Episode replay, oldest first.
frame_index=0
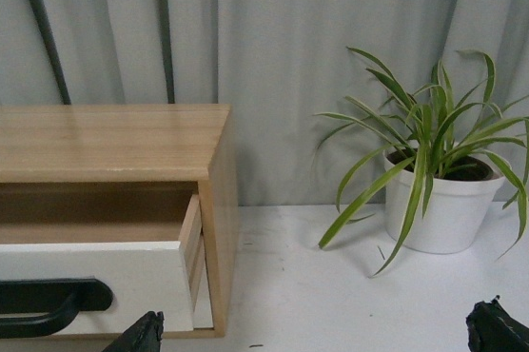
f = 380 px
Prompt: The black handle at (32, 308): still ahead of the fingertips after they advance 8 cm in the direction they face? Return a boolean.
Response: true

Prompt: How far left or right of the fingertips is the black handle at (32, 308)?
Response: 17.5 cm to the left

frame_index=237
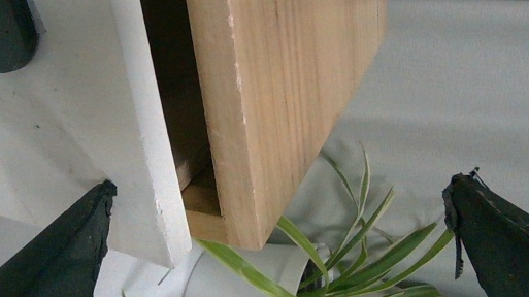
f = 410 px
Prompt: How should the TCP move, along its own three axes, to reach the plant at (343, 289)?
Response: 11.9 cm to the right; 34.9 cm down; 21.4 cm forward

